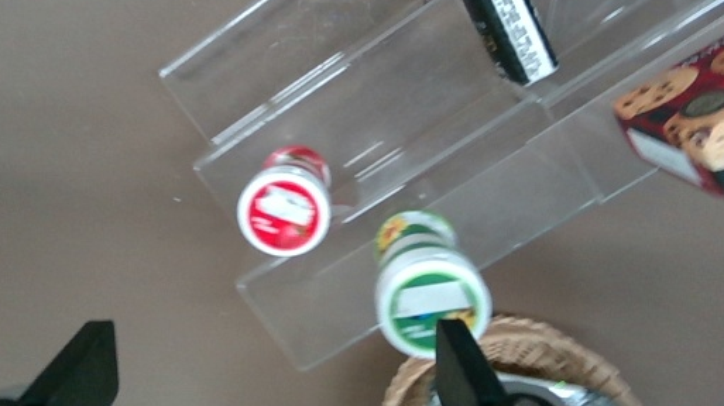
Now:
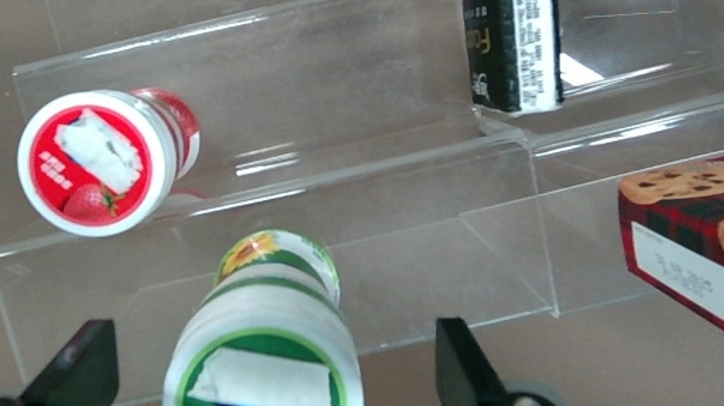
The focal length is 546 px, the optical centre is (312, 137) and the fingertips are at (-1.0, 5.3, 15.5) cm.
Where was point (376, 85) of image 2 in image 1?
[430, 88]
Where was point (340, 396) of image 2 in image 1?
[472, 294]
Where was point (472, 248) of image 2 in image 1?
[530, 180]
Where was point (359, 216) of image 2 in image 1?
[450, 185]
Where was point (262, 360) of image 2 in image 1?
[424, 289]
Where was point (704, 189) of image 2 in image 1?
[660, 99]
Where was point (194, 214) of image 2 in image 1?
[347, 220]
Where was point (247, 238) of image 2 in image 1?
[386, 224]
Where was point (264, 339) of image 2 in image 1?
[421, 278]
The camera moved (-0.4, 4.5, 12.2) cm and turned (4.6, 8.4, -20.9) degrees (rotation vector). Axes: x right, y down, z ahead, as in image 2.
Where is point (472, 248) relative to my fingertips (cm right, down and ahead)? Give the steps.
Same point in image 1: (530, 180)
Lens distortion: small
Corrected for the turn = (530, 180) rotated by (-4.6, -8.4, 20.9) degrees = (410, 280)
Parallax in x = 410 - 472 = -62 px
Pixels from centre = 410 - 312 = 98 px
Depth = (focal length · move right - pixels from centre · move ahead) / parallax = (546 · (-0.4) - 98 · 12.2) / (-62) = (-218.4 - 1195.6) / (-62) = -1414 / (-62) = 22.8 cm
Right of the camera = (x - centre x) · depth / focal length = (472 - 312) · 22.8 / 546 = 6.7 cm
Down from the camera = (y - centre y) · depth / focal length = (248 - 137) · 22.8 / 546 = 4.6 cm
Offset = (right, down, depth) - fingertips = (6.7, 4.6, 22.8) - (-1.0, 5.3, 15.5) = (7.7, -0.7, 7.3) cm
Is that point where the fingertips would close? no
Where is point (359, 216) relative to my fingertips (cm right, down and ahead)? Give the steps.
Same point in image 1: (450, 185)
Lens distortion: small
Corrected for the turn = (450, 185) rotated by (-4.6, -8.4, 20.9) degrees = (337, 259)
Parallax in y = 259 - 216 = 43 px
Pixels from centre = 259 - 137 = 122 px
Depth = (focal length · move down - pixels from centre · move ahead) / parallax = (546 · 4.5 - 122 · 12.2) / 43 = (2457 - 1488.4) / 43 = 968.6 / 43 = 22.5 cm
Right of the camera = (x - centre x) · depth / focal length = (359 - 312) · 22.5 / 546 = 1.9 cm
Down from the camera = (y - centre y) · depth / focal length = (216 - 137) · 22.5 / 546 = 3.3 cm
Offset = (right, down, depth) - fingertips = (1.9, 3.3, 22.5) - (-1.0, 5.3, 15.5) = (2.9, -2.0, 7.0) cm
Is that point where the fingertips would close? no
